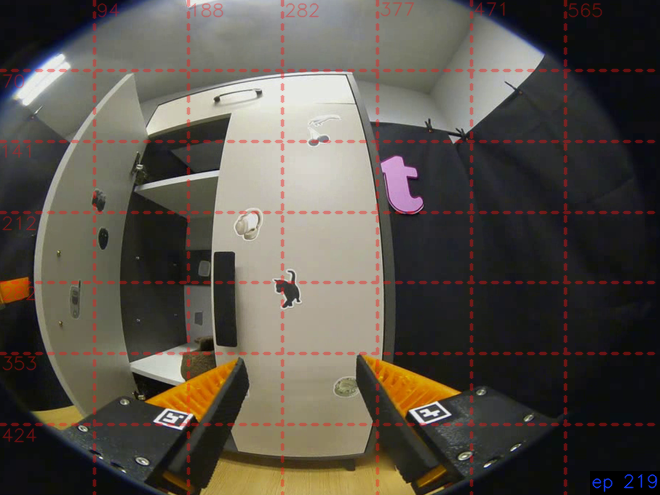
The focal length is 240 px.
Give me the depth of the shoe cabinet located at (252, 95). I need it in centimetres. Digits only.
38.4
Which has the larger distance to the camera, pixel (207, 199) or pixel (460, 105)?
pixel (460, 105)
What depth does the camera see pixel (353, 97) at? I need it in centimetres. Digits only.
38.3
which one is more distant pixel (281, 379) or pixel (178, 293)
pixel (178, 293)
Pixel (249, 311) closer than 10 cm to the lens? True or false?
False.
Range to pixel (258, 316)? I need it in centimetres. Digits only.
28.8
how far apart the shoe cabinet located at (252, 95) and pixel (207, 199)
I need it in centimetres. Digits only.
30.2
